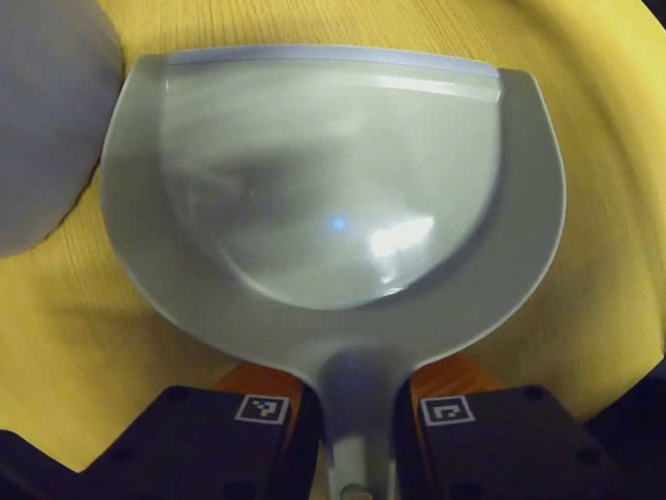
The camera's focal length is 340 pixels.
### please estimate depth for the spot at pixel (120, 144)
approx. 119 millimetres

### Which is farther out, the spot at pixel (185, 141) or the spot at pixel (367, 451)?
the spot at pixel (185, 141)

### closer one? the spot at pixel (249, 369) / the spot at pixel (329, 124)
the spot at pixel (249, 369)

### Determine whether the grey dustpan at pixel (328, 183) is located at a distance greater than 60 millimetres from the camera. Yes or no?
yes

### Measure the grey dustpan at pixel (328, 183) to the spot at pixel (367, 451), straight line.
approx. 127 millimetres

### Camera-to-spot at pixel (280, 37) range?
approx. 151 millimetres

